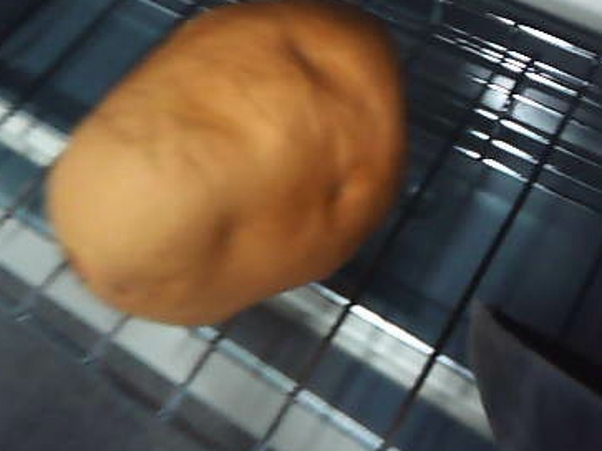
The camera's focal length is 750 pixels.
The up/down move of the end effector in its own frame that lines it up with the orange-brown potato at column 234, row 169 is 22 mm up.
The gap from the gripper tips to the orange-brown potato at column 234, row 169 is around 29 mm.
